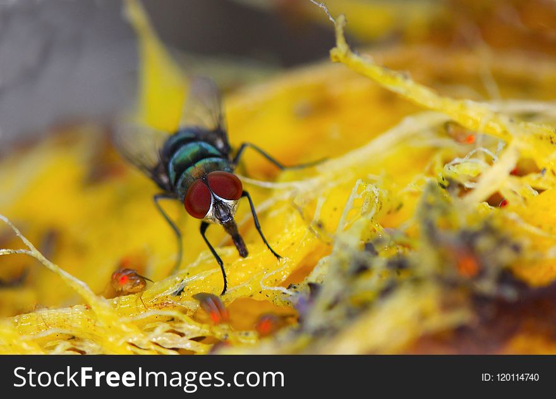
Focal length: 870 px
The distance from the camera to the fly at pixel <197, 168> comes out to 48 mm.
The actual distance between the fly at pixel <197, 168> and pixel <426, 64> is close to 17 mm.
Seen from the camera, pixel <249, 129> lies at a depth of 54 mm.
